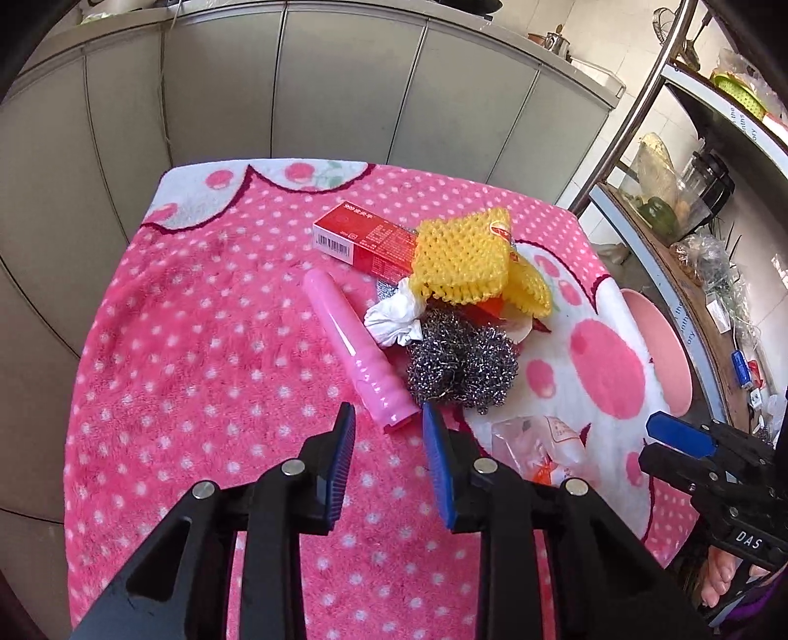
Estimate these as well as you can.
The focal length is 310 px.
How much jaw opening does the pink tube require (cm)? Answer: I'd estimate 2.1 centimeters.
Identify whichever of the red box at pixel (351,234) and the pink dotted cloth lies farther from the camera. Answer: Farther: the red box
